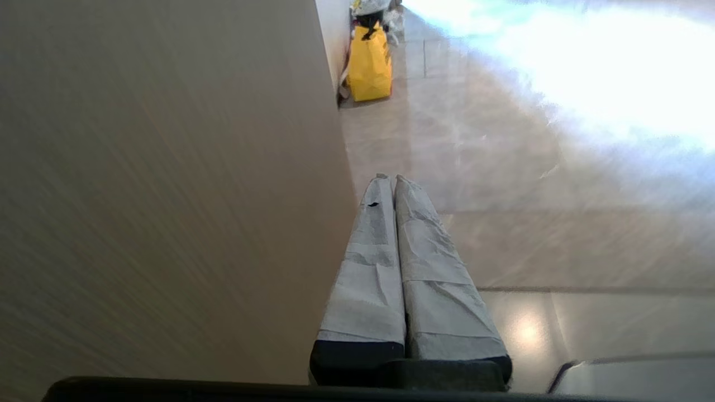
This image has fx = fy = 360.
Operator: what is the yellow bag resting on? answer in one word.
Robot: floor
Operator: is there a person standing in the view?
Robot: no, nobody's there
Operator: What's the camera's distance to the point at <611, 158>? (Unit: centimeters)
Robot: Seen from the camera, the point at <611, 158> lies at a depth of 111.1 cm.
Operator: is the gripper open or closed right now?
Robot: the gripper looks closed, with its two fingers together.
